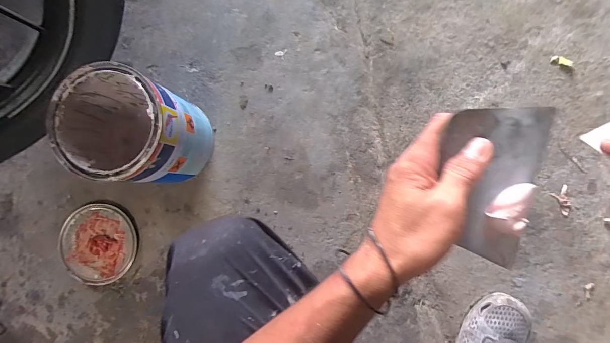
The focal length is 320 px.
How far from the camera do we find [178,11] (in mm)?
653

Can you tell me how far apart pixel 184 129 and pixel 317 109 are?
25.4cm

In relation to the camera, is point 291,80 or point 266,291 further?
point 291,80

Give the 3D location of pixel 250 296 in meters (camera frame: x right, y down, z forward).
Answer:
(-0.053, 0.122, 0.315)

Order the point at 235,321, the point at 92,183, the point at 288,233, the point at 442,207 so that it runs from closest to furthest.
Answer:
the point at 442,207 → the point at 235,321 → the point at 288,233 → the point at 92,183

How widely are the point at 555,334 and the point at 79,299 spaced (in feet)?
3.06

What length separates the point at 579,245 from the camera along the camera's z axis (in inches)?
23.96

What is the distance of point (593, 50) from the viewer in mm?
621

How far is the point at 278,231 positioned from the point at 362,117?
0.923ft

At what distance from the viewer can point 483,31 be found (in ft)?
2.08

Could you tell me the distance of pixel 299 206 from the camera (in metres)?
0.63

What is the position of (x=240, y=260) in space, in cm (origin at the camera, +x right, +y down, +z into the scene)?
(-6.4, 8.8, 32.1)

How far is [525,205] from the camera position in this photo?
271 millimetres

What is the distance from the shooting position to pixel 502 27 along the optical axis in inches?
24.82

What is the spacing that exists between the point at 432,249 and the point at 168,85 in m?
0.60

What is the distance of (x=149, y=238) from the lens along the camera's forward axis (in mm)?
650

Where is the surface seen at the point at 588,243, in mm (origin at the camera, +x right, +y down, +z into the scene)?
(533, 135, 607)

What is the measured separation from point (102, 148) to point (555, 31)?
0.87 metres

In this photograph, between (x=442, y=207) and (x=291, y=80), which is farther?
(x=291, y=80)

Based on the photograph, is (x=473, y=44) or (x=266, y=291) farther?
(x=473, y=44)

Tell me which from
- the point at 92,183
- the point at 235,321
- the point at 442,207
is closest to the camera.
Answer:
the point at 442,207

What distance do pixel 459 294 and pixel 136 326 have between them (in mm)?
643

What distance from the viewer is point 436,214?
0.24 meters
